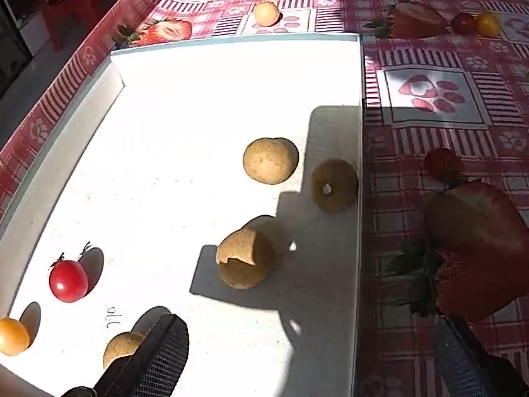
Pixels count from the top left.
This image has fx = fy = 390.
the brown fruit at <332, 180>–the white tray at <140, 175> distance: 12.8 cm
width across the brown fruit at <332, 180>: 2.3 cm
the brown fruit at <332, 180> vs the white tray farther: the white tray
